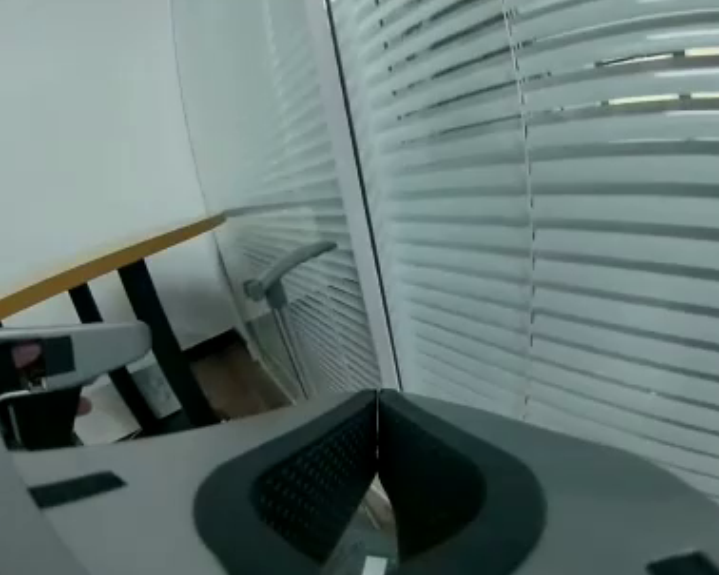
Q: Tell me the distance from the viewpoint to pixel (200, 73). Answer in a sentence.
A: By my estimate, pixel (200, 73) is 60.9 cm from the camera.
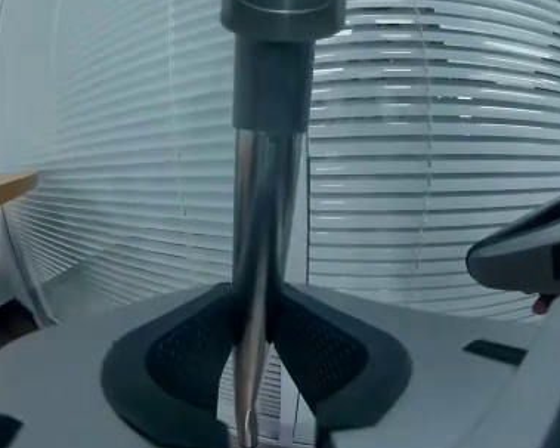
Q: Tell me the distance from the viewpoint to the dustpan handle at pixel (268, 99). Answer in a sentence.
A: By my estimate, the dustpan handle at pixel (268, 99) is 5.6 cm from the camera.
